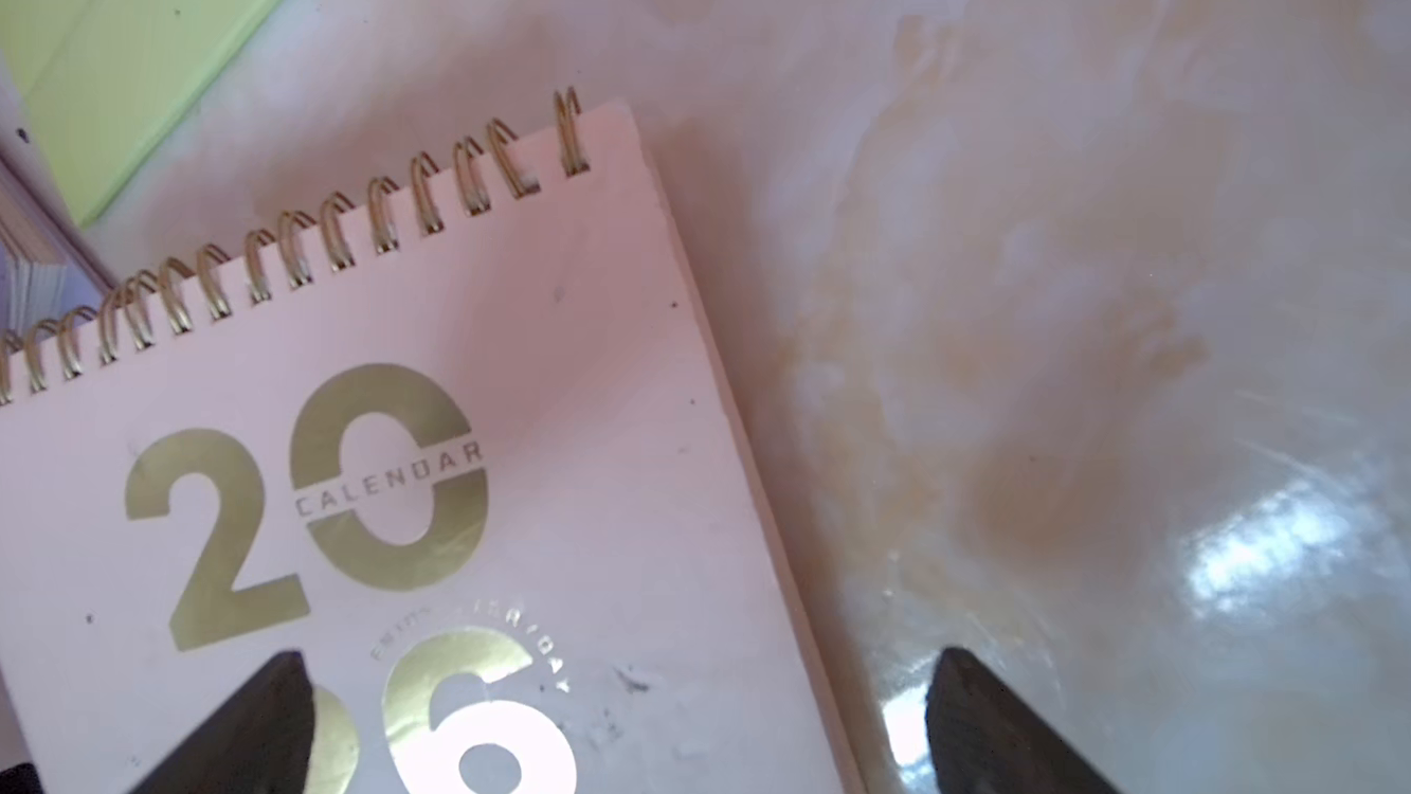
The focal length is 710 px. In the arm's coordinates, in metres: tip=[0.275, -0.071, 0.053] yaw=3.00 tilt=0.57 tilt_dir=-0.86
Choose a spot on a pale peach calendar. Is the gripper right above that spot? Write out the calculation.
Pale peach calendar: at (385, 446)
Where the gripper would land: (668, 624)
Offset right in the image: about -0.048 m
Offset up in the image: about 0.023 m
Image right, in the arm's axes = (cos(yaw), sin(yaw)) = (cos(3.00), sin(3.00)) = (-0.990, 0.141)
Image up, in the arm's axes = (-sin(yaw), cos(yaw)) = (-0.141, -0.990)
Move = offset right * image right + offset up * image up = -0.048 * (-0.990, 0.141) + 0.023 * (-0.141, -0.990) = (0.044, -0.030) m
New position = tip + move = (0.275, -0.071) + (0.044, -0.030) = (0.319, -0.101) m
Length of the move = sqrt(0.044^2 + (-0.030)^2) = 0.053 m
Lined up (within 0.02 m)? 0.053 >= 0.02, so no
